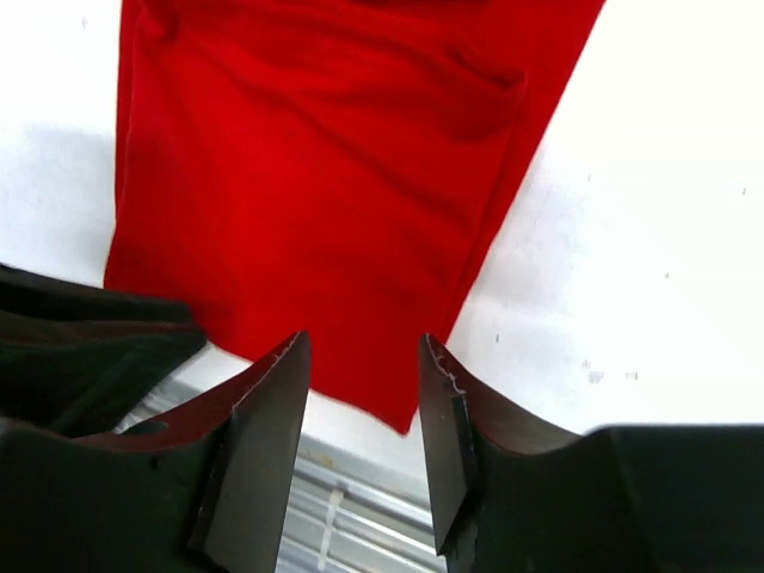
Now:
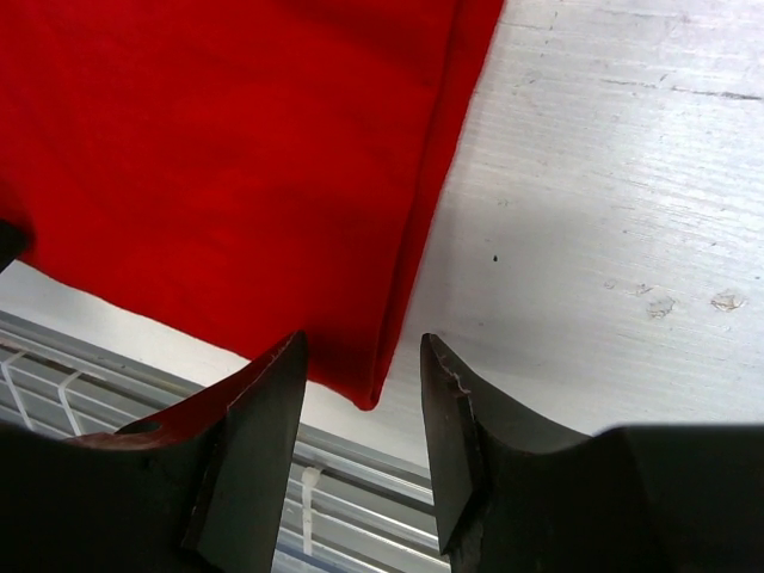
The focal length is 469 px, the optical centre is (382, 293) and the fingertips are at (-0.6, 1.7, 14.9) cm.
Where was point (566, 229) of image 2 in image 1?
[541, 324]
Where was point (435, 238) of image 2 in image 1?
[460, 321]
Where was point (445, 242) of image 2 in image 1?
[467, 326]
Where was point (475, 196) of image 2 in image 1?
[487, 300]
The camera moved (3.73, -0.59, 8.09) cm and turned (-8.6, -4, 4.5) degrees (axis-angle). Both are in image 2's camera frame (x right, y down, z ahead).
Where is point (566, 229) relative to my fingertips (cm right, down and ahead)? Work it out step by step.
Match in image 1: (541, 324)
Lens distortion: small
With the camera's turn undone = (541, 324) rotated by (8.6, 4, -4.5) degrees = (578, 239)
Disparity in x = 578 − 566 = 12 px
Pixels from centre = 578 − 382 = 196 px
Depth = (focal length × move right − pixels from centre × move ahead) / disparity = (469 × 3.73 − 196 × 8.09) / 12 = (1749.37 − 1585.64) / 12 = 163.73 / 12 = 13.6 cm
Right of the camera = (x − centre x) × depth / focal length = (566 − 382) × 13.6 / 469 = 5.3 cm
Down from the camera = (y − centre y) × depth / focal length = (229 − 293) × 13.6 / 469 = -1.9 cm
Offset = (right, down, depth) − fingertips = (5.3, -1.9, 13.6) − (-0.6, 1.7, 14.9) = (5.9, -3.6, -1.3) cm
Is that point where the fingertips would close? no
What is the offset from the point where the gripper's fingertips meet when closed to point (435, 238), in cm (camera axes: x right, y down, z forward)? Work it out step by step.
Match in image 1: (460, 321)
Lens distortion: small
With the camera's turn undone = (460, 321) rotated by (8.6, 4, -4.5) degrees = (494, 243)
Disparity in x = 494 − 435 = 59 px
Pixels from centre = 494 − 382 = 112 px
Depth = (focal length × move right − pixels from centre × move ahead) / disparity = (469 × 3.73 − 112 × 8.09) / 59 = (1749.37 − 906.08) / 59 = 843.29 / 59 = 14.3 cm
Right of the camera = (x − centre x) × depth / focal length = (435 − 382) × 14.3 / 469 = 1.6 cm
Down from the camera = (y − centre y) × depth / focal length = (238 − 293) × 14.3 / 469 = -1.7 cm
Offset = (right, down, depth) − fingertips = (1.6, -1.7, 14.3) − (-0.6, 1.7, 14.9) = (2.2, -3.4, -0.6) cm
Is that point where the fingertips would close? no
